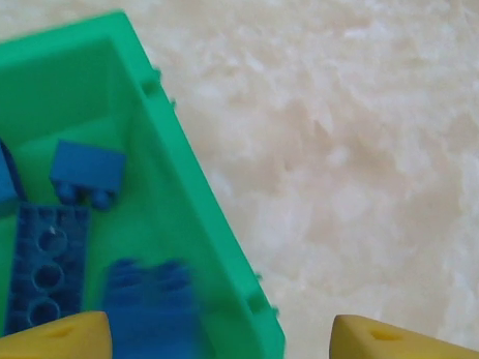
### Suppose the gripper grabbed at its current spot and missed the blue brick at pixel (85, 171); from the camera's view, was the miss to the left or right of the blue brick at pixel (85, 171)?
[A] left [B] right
B

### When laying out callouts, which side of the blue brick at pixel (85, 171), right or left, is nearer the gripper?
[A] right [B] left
A

